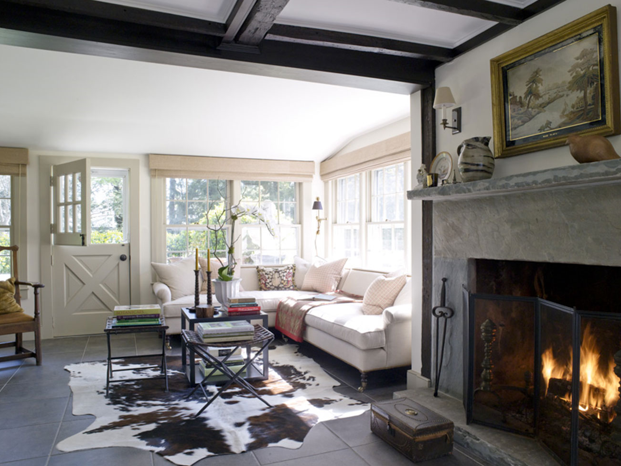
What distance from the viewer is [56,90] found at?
424cm

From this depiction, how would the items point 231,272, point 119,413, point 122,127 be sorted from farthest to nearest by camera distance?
point 122,127
point 231,272
point 119,413

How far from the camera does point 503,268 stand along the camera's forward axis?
9.25ft

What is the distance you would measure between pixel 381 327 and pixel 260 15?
235cm

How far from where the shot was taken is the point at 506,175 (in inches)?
106

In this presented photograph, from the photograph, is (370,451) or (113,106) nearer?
(370,451)

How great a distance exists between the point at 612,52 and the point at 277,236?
16.2 feet

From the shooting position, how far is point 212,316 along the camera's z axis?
3779 millimetres

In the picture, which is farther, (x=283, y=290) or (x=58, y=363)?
(x=283, y=290)

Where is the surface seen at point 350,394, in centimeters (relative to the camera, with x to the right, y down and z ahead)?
(29, 118, 351)

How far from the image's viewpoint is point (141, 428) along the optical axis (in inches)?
113

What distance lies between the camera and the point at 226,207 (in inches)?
248

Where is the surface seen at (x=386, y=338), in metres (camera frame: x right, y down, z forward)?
(0.58, 0.80, 3.67)

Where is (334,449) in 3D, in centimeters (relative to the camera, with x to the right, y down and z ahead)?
(13, 118, 262)

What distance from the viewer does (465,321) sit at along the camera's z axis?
107 inches

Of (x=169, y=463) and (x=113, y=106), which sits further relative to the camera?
(x=113, y=106)

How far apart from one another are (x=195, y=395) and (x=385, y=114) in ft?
10.7

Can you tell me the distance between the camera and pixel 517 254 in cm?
248

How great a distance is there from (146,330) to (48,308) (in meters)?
2.37

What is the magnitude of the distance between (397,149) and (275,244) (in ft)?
7.95

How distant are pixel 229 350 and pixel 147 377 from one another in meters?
0.70

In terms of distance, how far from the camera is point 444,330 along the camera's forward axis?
3.01 meters

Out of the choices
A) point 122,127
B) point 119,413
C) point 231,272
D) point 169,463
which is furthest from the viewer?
point 122,127
